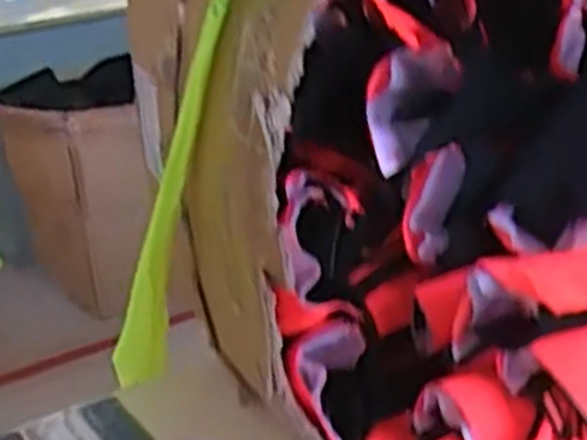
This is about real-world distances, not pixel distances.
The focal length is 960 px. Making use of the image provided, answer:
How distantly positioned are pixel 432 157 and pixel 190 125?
0.18m

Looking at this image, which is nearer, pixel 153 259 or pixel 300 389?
pixel 300 389

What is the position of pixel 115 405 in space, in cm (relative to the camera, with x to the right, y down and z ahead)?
(-16.5, 17.2, 89.1)

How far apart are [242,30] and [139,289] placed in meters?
0.31

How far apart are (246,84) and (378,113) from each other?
9.1cm

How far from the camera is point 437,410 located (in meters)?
0.65

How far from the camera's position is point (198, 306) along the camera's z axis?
0.88 metres

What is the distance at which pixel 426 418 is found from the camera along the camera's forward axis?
0.66m

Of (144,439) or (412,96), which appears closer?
(412,96)

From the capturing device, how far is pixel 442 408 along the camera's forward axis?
64.2cm

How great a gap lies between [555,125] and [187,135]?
27.2 cm

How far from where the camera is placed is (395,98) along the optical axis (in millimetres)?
650

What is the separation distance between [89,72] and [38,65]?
0.448 feet

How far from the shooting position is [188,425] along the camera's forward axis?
88.4cm

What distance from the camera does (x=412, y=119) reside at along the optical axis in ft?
2.14

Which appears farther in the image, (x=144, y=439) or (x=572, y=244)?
(x=144, y=439)

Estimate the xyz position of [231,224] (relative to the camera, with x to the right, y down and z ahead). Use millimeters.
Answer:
(-49, 4, 773)

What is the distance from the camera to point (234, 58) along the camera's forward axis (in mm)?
669

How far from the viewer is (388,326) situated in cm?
74.0

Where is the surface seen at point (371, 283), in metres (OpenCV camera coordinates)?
(0.062, 0.051, 0.755)

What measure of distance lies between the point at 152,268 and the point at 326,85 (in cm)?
25.9
